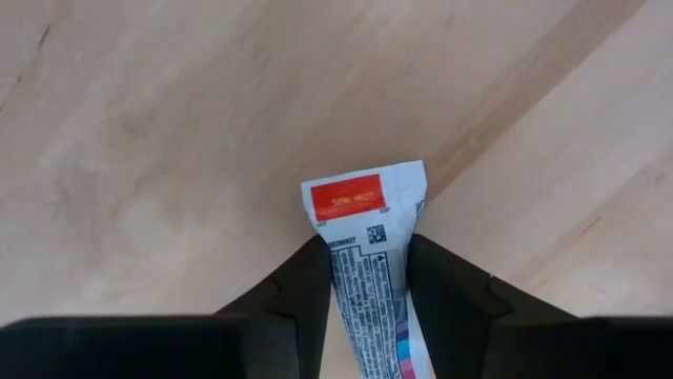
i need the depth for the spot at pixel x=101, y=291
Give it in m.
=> 0.098 metres
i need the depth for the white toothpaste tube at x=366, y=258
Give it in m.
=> 0.094 metres
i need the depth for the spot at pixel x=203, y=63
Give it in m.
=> 0.078 metres
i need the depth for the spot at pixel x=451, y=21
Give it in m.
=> 0.079 metres
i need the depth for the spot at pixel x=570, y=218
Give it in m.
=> 0.104 metres
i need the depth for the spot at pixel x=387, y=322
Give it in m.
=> 0.100 metres
